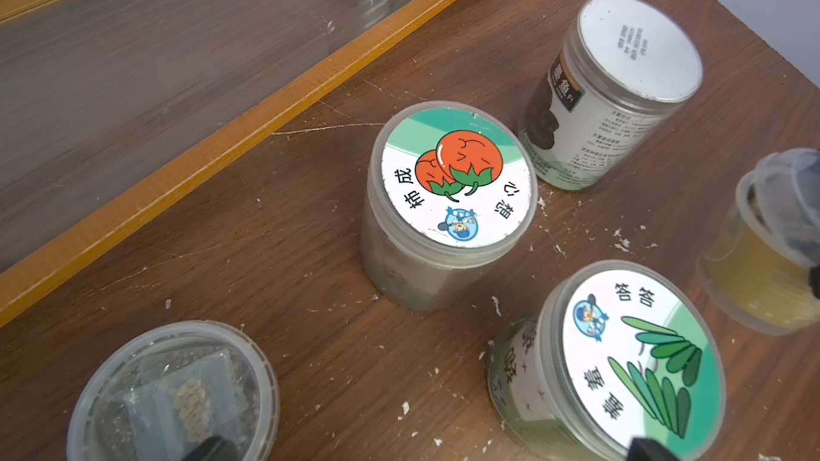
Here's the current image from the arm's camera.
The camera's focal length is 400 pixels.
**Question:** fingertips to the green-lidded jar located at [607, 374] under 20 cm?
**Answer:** Yes.

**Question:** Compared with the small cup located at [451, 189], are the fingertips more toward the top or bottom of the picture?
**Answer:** Bottom.

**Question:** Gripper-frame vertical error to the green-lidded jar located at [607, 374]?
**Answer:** Down by 4.7 cm.

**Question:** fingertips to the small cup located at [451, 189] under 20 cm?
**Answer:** Yes.

